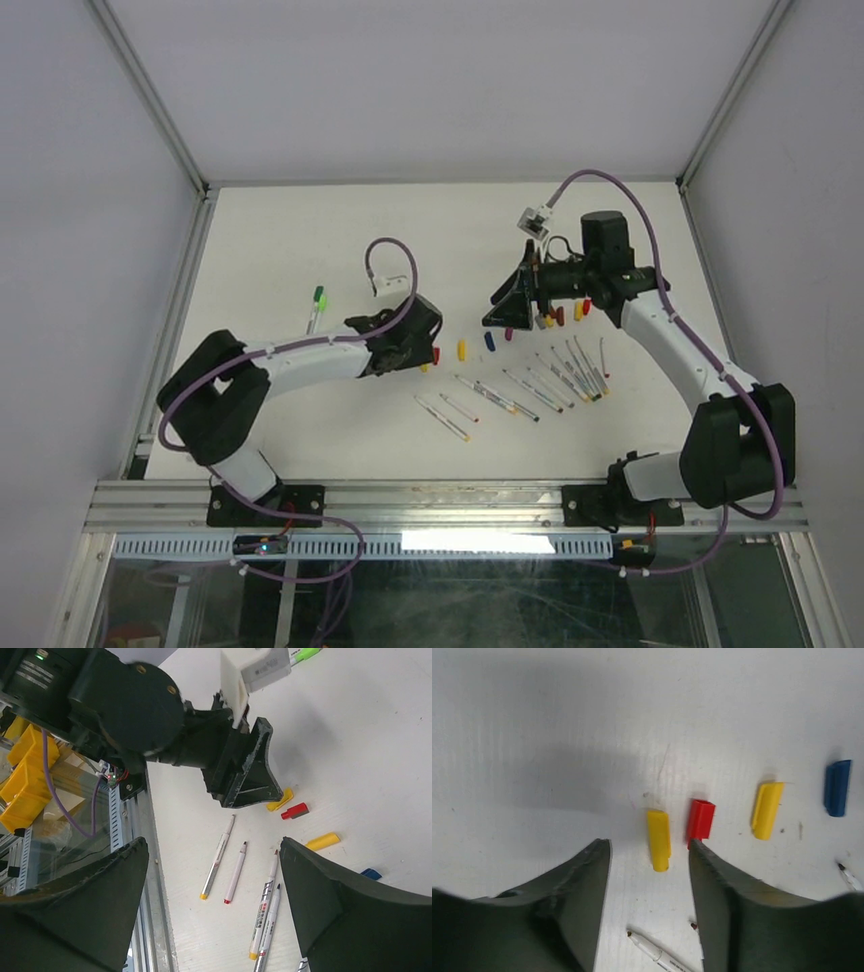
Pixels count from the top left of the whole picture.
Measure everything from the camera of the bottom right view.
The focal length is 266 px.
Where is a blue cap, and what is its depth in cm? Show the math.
Pixel: (838, 788)
Edges: (832, 816), (838, 761)
Apparent span = √((838 - 832)² + (816 - 761)²) = 55 px
Physical span ≈ 4.0 cm
Distance from the camera = focal length · physical span / apparent span = 266 · 4.0 / 55 = 19.3 cm
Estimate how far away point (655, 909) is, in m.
0.192
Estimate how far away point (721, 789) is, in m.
0.179
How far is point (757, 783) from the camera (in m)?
0.184
